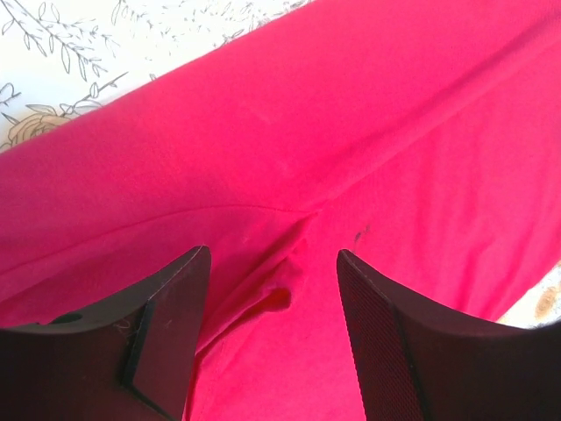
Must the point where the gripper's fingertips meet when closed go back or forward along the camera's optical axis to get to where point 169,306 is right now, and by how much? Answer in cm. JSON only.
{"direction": "back", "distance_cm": 5.4}

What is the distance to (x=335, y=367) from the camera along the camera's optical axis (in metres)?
0.253

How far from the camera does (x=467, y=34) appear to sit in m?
0.221

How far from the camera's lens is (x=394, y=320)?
0.249 ft

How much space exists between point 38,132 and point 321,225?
15.1 centimetres

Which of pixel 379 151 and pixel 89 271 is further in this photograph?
pixel 379 151

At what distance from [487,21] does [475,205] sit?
5.19 inches

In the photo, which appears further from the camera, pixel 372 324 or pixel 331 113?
pixel 331 113

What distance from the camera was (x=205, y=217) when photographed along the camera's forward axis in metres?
0.176

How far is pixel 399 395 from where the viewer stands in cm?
7.3

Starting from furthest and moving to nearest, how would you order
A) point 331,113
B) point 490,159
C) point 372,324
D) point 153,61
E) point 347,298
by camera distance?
point 490,159 > point 331,113 > point 153,61 > point 347,298 > point 372,324

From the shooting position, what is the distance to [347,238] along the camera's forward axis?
22.5 cm

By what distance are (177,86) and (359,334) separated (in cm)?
12.6

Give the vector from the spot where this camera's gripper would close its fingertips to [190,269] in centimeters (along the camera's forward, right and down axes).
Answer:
(-3.0, -2.7, 0.1)

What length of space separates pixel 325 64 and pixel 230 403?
21.0cm

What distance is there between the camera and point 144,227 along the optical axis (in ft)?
0.531

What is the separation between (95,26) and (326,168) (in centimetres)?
13.0

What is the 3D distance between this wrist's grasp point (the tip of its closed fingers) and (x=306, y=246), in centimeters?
6.6

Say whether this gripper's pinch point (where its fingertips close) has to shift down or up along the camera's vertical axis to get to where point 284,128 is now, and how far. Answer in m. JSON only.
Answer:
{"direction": "up", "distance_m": 0.063}

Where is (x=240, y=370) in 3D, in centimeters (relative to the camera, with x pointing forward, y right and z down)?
(21.3, -2.1, 9.8)

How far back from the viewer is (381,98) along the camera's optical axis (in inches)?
8.04

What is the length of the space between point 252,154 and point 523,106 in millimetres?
231

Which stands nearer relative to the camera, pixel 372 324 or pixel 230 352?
pixel 372 324

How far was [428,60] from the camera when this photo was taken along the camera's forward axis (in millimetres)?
212

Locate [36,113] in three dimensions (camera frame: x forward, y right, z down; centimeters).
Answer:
(13.5, -9.5, -4.0)

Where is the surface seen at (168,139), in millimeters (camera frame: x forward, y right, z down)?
(157, -48, -34)

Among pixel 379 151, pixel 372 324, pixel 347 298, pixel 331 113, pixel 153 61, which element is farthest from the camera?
pixel 379 151
